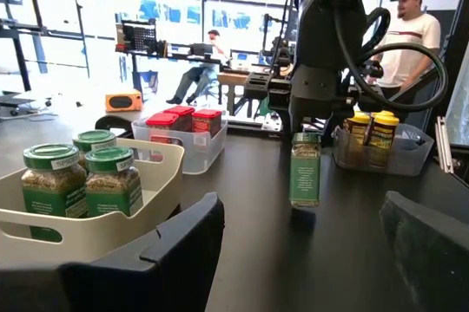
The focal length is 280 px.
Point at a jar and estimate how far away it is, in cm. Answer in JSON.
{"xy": [304, 169], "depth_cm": 38.6}
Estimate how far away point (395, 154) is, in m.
0.595
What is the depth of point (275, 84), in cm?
35.3
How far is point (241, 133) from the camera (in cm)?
74.7
